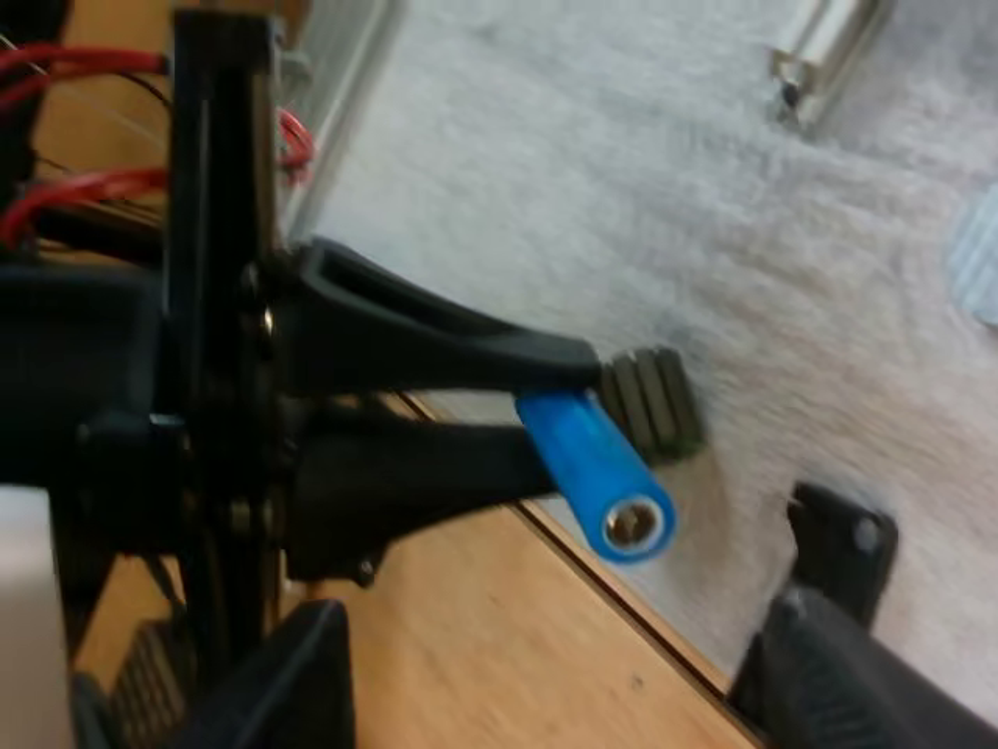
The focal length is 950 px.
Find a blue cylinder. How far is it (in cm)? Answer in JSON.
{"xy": [626, 514], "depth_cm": 18.3}
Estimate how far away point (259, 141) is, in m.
0.20
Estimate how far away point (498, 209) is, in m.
0.53
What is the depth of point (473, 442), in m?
0.23
